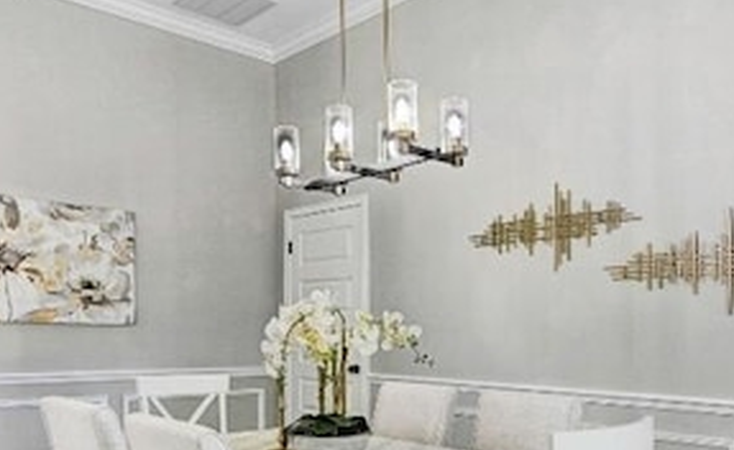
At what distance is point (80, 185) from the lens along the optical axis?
4.76 meters

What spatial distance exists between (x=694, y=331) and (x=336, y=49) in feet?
10.4

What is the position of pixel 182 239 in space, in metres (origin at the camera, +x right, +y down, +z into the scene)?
(-1.28, 0.12, 5.19)

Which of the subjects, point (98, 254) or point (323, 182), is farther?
point (98, 254)

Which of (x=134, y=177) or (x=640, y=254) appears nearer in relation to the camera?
(x=640, y=254)

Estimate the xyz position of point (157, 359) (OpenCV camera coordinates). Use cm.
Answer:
(-142, 93, 495)

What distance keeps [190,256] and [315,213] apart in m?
0.93

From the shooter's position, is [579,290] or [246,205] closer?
[579,290]

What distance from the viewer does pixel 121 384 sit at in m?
4.73

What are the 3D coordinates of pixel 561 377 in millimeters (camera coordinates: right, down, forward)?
(972, 767, 3583)

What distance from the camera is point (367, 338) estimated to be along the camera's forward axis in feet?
7.81

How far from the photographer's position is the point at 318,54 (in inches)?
214

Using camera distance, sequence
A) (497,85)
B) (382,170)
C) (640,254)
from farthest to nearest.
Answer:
(497,85) → (640,254) → (382,170)

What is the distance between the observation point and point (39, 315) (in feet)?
14.6

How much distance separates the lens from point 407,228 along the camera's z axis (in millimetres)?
4563

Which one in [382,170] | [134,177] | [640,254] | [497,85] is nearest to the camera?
[382,170]

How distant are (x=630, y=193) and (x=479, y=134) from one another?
102cm

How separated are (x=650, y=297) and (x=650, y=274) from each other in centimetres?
10

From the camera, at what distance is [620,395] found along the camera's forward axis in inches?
130

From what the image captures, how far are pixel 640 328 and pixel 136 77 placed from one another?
142 inches

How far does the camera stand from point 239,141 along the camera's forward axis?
219 inches

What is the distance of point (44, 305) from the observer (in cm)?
448

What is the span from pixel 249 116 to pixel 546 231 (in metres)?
2.73
